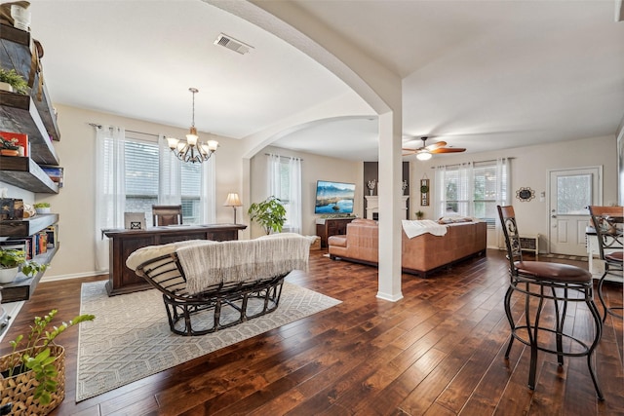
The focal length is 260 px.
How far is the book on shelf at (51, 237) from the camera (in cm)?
293.0
